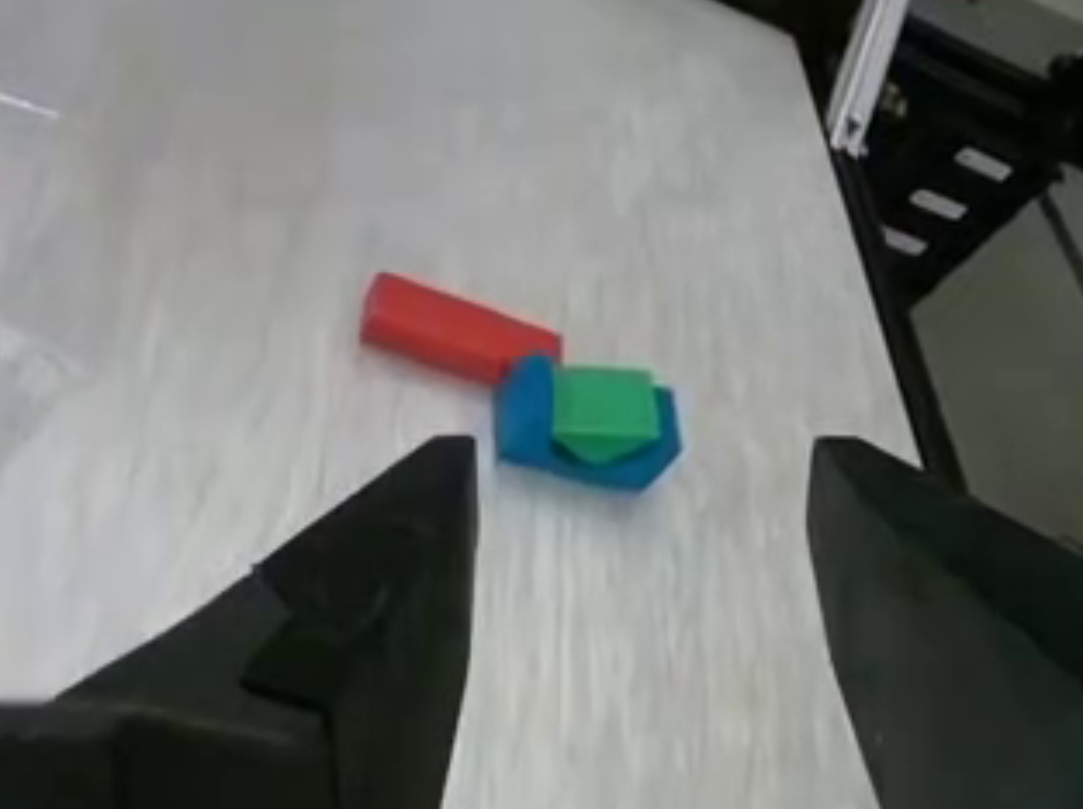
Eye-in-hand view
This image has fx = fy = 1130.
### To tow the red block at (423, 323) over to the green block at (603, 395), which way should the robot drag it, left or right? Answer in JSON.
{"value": "right"}

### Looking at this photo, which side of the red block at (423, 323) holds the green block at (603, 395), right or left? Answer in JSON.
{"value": "right"}

